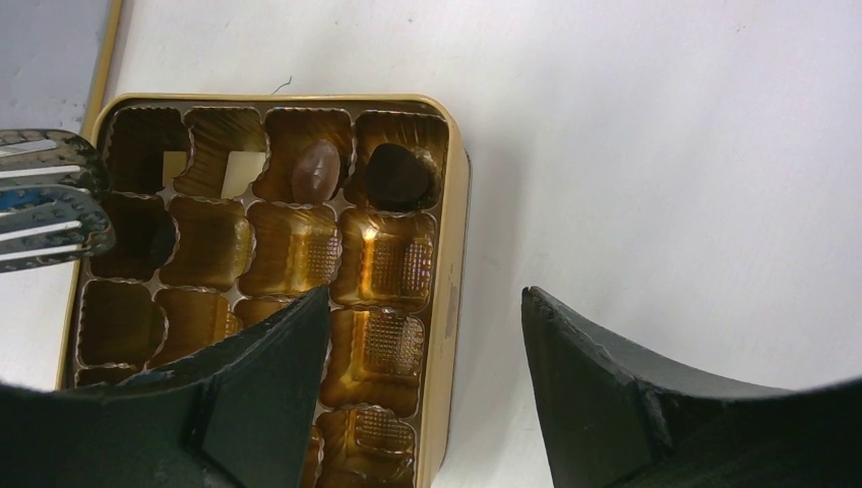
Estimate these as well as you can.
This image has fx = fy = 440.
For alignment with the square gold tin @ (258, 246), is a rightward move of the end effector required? No
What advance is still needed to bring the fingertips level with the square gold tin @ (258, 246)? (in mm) 46 mm
